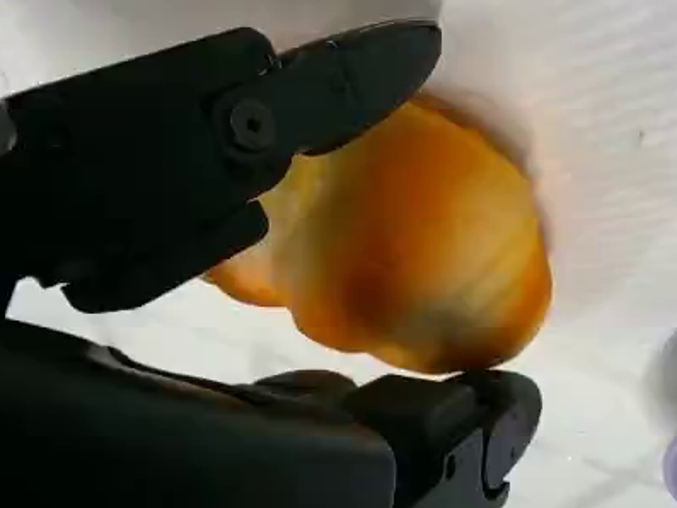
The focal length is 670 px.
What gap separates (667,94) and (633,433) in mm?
173

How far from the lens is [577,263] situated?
180 millimetres

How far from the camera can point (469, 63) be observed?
13.9cm

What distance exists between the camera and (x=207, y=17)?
0.510ft

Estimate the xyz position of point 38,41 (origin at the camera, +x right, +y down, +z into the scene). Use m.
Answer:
(-0.077, -0.055, 0.183)

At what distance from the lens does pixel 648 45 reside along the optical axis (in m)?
0.120

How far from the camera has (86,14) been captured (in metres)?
0.168

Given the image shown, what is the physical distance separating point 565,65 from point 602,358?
12.1 cm

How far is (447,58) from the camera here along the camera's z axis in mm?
140

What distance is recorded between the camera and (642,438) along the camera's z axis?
256 mm

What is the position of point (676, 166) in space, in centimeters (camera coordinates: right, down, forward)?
(7.4, -1.9, 14.0)

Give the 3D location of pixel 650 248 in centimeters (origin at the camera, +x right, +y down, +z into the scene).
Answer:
(8.0, -0.2, 16.4)

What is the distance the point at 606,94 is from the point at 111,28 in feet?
0.384

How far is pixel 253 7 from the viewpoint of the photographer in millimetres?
148

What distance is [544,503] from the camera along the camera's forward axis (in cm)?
36.4
